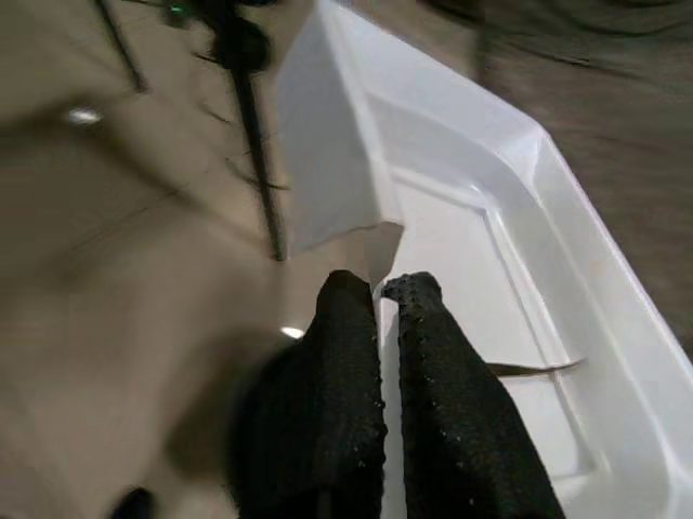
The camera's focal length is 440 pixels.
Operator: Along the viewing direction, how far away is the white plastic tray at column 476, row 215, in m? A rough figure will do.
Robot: 0.21 m
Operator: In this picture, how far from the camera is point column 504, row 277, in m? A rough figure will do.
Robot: 0.19 m
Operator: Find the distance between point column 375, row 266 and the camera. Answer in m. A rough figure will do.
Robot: 0.09 m
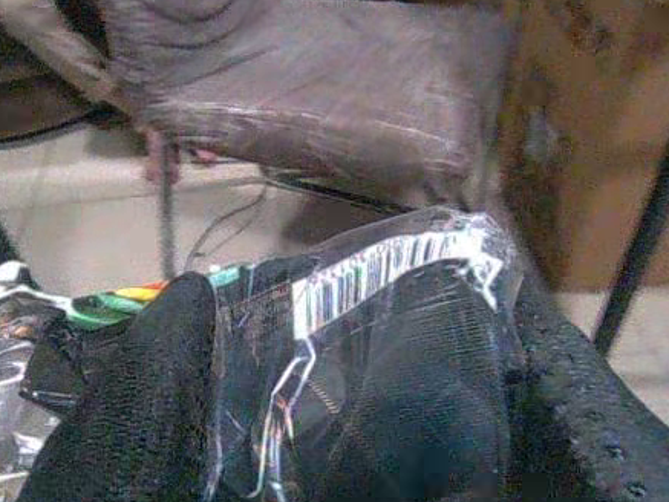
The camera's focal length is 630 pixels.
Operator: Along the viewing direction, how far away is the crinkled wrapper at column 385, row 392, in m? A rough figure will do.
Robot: 0.08 m
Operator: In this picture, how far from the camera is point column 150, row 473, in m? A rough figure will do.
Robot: 0.06 m
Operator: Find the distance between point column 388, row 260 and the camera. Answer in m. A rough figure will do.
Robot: 0.09 m
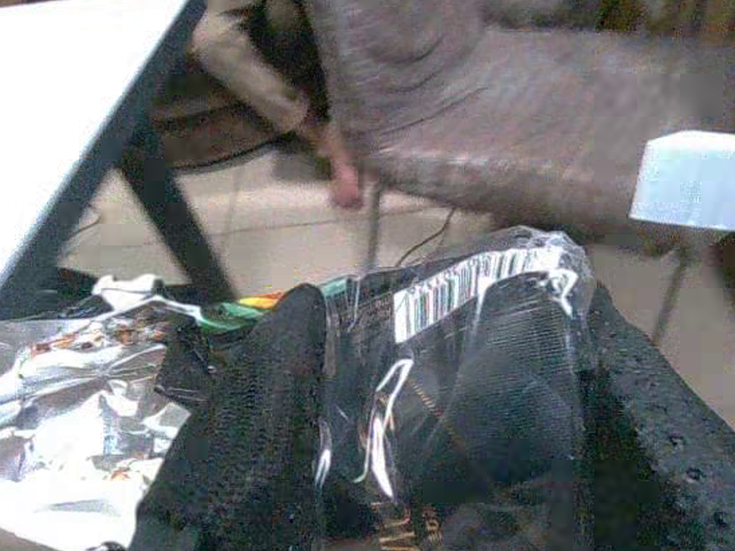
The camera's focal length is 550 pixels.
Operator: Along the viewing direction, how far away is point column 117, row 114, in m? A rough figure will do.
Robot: 0.28 m
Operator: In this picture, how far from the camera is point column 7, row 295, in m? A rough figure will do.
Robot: 0.20 m
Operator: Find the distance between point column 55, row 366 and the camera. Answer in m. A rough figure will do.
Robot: 0.10 m
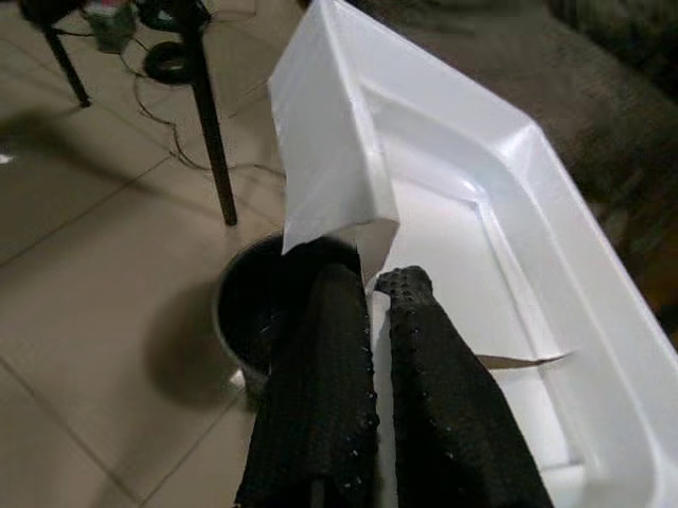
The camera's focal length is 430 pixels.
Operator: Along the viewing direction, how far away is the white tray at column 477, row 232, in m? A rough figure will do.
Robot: 0.20 m
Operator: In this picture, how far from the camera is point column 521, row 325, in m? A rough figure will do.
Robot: 0.18 m
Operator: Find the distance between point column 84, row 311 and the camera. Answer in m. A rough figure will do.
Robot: 0.86 m
